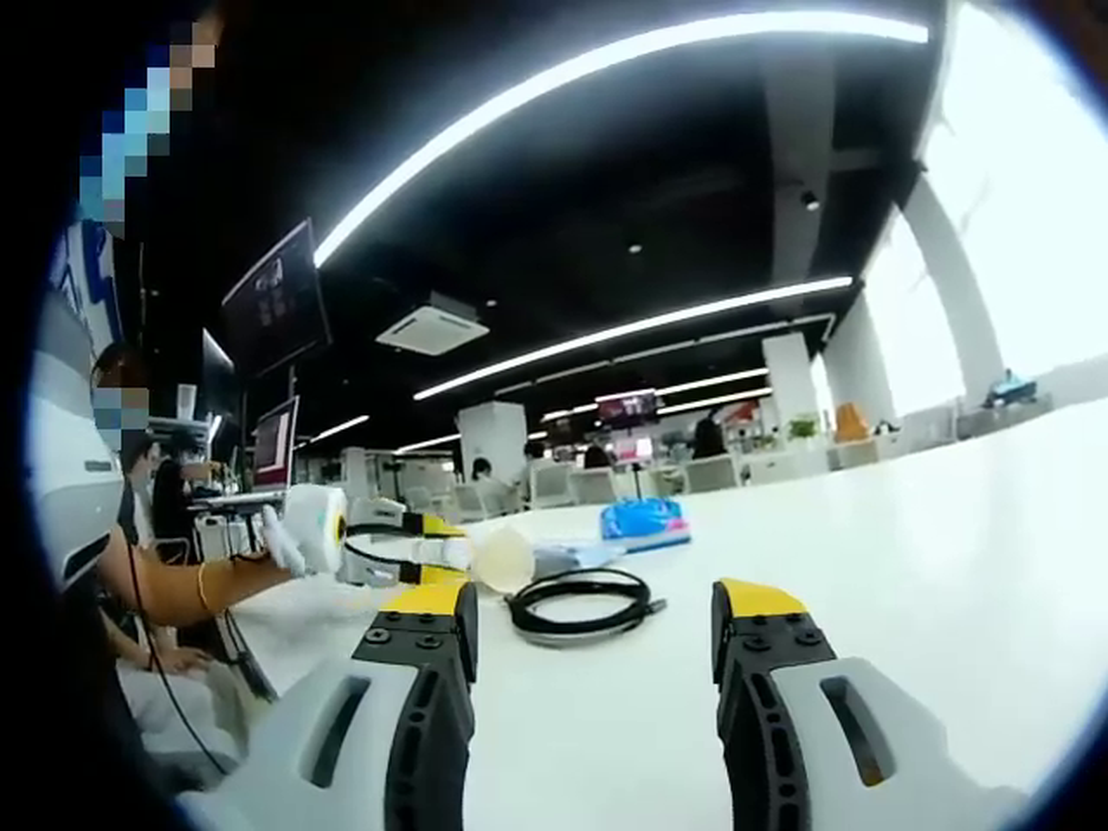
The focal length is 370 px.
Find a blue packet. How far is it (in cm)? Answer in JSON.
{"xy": [644, 520], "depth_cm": 53.8}
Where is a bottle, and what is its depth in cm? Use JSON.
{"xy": [497, 558], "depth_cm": 39.2}
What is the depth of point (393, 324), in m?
3.60
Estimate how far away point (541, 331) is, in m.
4.75
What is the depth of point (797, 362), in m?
5.24
